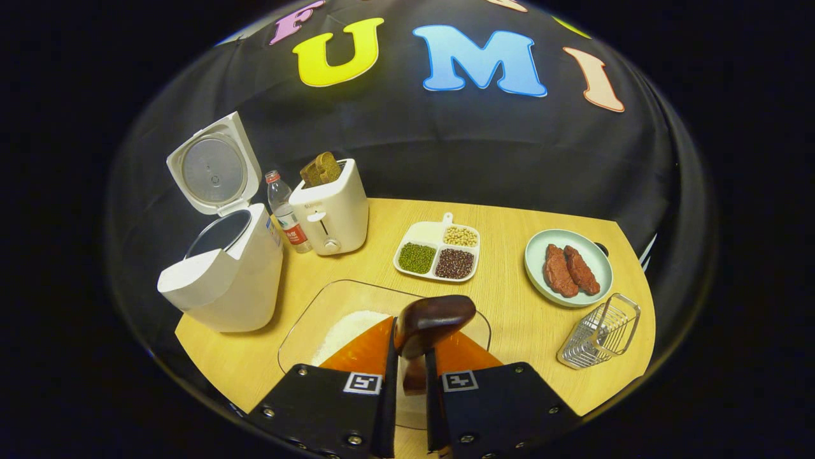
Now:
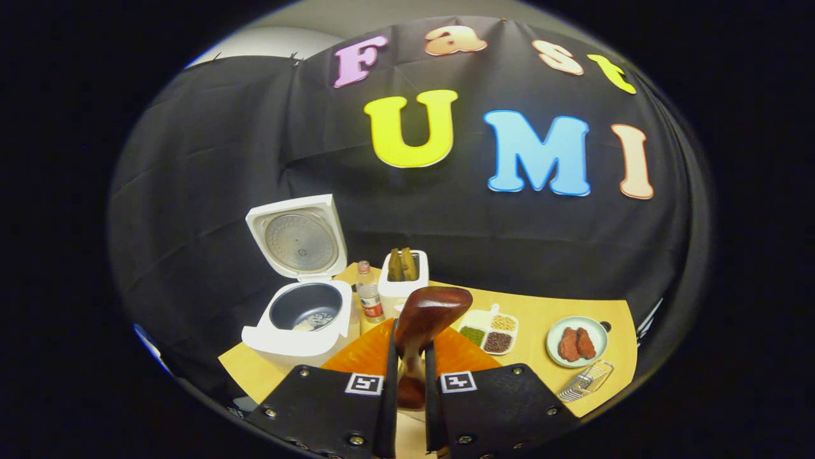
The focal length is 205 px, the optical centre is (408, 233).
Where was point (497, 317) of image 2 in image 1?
[451, 229]
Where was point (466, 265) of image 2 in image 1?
[411, 179]
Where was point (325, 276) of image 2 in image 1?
[241, 202]
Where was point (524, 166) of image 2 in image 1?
[463, 66]
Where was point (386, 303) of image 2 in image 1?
[300, 217]
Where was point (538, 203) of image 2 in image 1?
[486, 102]
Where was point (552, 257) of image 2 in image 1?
[515, 165]
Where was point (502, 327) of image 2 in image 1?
[458, 242]
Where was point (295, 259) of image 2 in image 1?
[210, 191]
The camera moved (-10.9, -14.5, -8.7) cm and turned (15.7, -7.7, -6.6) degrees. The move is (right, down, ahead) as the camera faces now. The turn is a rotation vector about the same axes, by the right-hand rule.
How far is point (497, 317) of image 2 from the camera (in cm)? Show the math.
In image 1: (451, 229)
Lens distortion: too large to triangulate
Depth ~ 49.7 cm
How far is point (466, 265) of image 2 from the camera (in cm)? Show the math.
In image 1: (411, 179)
Lens distortion: too large to triangulate
Depth ~ 74.1 cm
